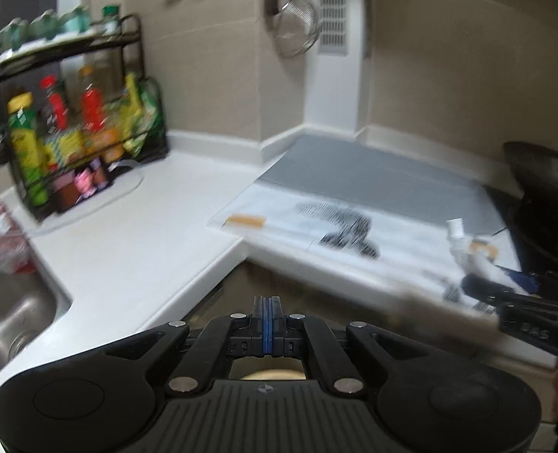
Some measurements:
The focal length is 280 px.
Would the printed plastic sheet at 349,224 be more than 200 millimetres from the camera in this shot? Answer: Yes
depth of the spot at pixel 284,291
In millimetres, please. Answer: Estimated at 469 millimetres.
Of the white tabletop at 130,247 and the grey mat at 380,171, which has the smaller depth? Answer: The white tabletop is in front.
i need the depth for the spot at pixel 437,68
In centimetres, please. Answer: 61.8 centimetres.
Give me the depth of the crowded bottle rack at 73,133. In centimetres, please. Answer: 48.8 centimetres.
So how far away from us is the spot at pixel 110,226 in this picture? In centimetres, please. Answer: The spot at pixel 110,226 sits about 44.9 centimetres away.
